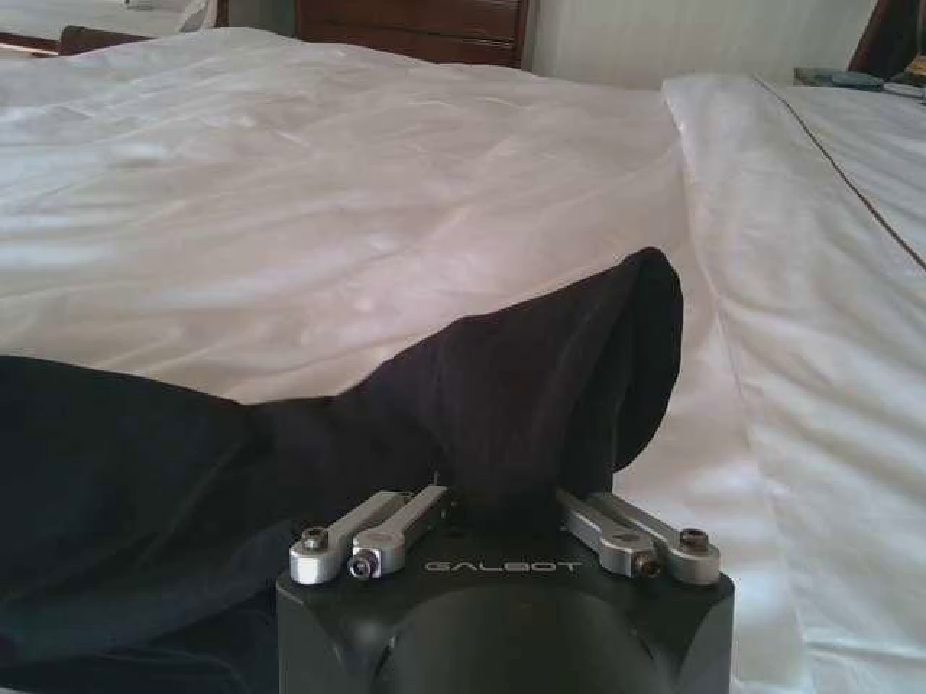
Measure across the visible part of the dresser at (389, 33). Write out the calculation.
Actual span ≈ 114.6 cm
Edge pixels: (297, 33), (525, 33)
Span in pixels = 525 - 297 = 228 px
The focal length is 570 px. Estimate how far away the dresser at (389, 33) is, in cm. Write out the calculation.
Depth = focal length * actual span / span in pixels = 570 * 114.6 / 228 = 286.5 cm
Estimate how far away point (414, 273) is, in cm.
51.6
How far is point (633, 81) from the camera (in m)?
3.04
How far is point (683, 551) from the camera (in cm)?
13.5
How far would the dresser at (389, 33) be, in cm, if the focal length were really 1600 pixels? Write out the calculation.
Depth = focal length * actual span / span in pixels = 1600 * 114.6 / 228 = 804.2 cm
